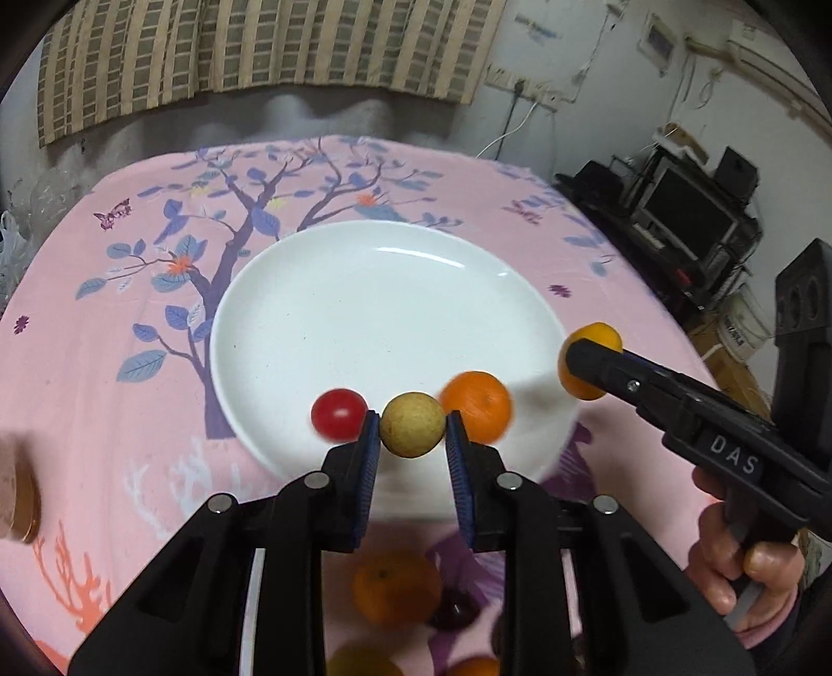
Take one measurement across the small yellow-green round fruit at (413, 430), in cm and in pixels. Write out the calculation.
Physical size ≈ 2.5 cm
Edges: (413, 392), (413, 458)
Apparent size = 458 − 392 = 66 px
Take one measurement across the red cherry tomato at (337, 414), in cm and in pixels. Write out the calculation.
Physical size ≈ 3.0 cm
Edges: (329, 441), (345, 388)
Apparent size = √((345 − 329)² + (441 − 388)²) = 55 px
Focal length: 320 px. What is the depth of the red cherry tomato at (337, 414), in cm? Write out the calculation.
Depth = focal length × physical size ÷ apparent size = 320 × 3.0 ÷ 55 = 17.5 cm
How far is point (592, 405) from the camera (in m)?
0.242
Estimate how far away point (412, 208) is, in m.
0.378
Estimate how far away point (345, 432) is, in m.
0.162
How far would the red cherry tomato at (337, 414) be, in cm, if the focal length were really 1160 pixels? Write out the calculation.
Depth = focal length × physical size ÷ apparent size = 1160 × 3.0 ÷ 55 = 63.3 cm
